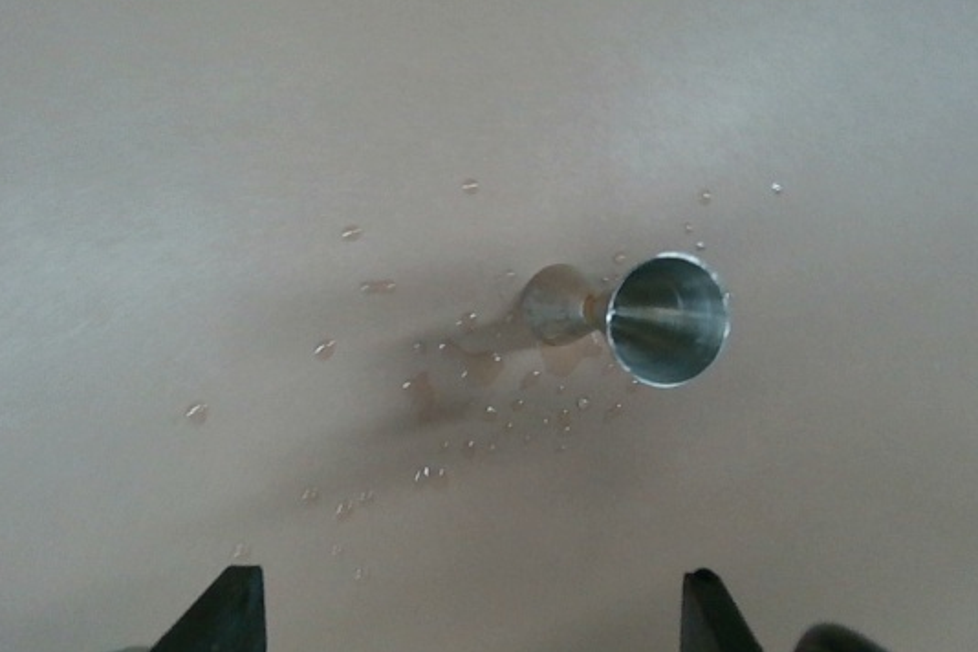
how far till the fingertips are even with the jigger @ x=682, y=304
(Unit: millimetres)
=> ~111 millimetres
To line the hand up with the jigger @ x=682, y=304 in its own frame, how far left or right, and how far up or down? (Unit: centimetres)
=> 7.2 centimetres right and 6.6 centimetres up
